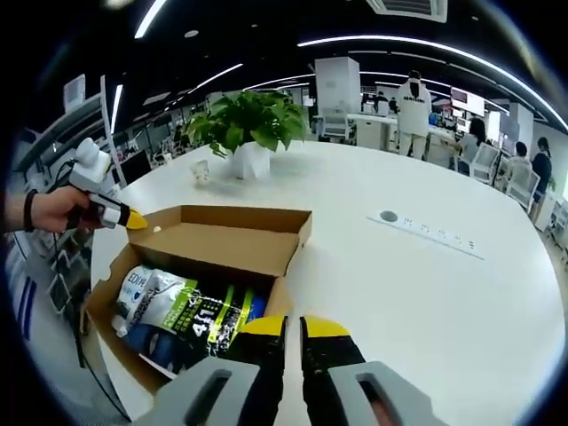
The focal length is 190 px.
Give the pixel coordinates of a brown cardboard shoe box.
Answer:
(111, 346)

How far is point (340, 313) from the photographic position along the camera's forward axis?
21.8 cm

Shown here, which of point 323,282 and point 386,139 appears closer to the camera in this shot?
point 323,282

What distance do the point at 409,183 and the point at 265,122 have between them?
0.484 metres

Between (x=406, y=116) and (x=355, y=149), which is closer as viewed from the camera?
(x=355, y=149)

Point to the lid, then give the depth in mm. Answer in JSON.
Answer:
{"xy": [222, 243], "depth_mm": 271}

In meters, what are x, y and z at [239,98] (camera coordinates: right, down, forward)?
(-0.152, -0.366, 0.416)

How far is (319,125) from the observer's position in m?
3.037

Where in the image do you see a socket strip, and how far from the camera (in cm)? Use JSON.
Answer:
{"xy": [426, 235], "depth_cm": 31.1}

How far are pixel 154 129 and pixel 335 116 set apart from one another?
5.121 metres

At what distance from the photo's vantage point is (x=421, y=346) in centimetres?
15.7

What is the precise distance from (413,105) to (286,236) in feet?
8.335

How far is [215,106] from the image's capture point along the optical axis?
386mm

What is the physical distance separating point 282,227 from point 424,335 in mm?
265

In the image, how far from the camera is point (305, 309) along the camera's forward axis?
0.755 feet

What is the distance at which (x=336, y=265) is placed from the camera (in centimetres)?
28.4

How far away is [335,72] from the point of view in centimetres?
363.3

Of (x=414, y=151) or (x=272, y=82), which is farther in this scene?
(x=272, y=82)

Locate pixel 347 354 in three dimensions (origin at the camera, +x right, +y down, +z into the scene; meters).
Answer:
(0.023, 0.054, 0.066)

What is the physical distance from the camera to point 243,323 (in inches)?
6.26
